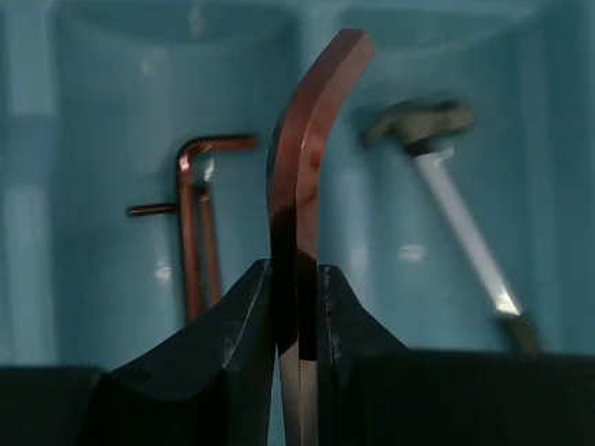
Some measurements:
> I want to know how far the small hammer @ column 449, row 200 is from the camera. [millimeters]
Approximately 271 mm.
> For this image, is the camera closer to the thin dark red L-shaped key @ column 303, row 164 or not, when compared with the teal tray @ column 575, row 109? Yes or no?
Yes
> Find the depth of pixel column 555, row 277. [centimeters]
About 25.7 cm from the camera.
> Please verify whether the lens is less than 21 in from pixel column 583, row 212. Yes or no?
Yes
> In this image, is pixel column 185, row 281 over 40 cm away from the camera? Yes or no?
No
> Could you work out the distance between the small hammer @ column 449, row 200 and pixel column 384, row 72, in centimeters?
7.5 cm or so.
